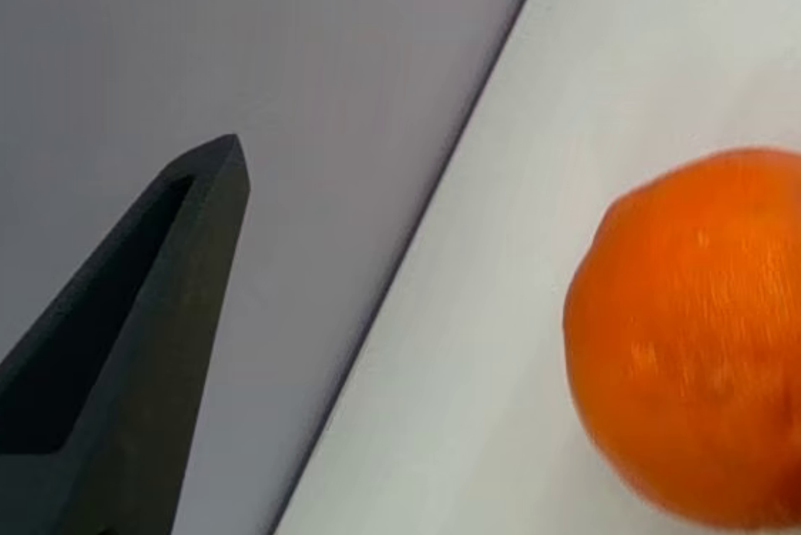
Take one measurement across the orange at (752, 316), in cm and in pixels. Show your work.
Actual size ≈ 6.6 cm
Edge pixels: (717, 153), (799, 527)
Size in the image = sqrt((799 - 717)^2 + (527 - 153)^2) = 383 px
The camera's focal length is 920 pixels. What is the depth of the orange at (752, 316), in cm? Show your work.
Depth = focal length * actual size / size in the image = 920 * 6.6 / 383 = 15.9 cm
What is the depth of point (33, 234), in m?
0.166
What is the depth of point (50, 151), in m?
0.161
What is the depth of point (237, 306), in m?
0.218
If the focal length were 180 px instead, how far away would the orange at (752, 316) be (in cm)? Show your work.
Depth = focal length * actual size / size in the image = 180 * 6.6 / 383 = 3.1 cm
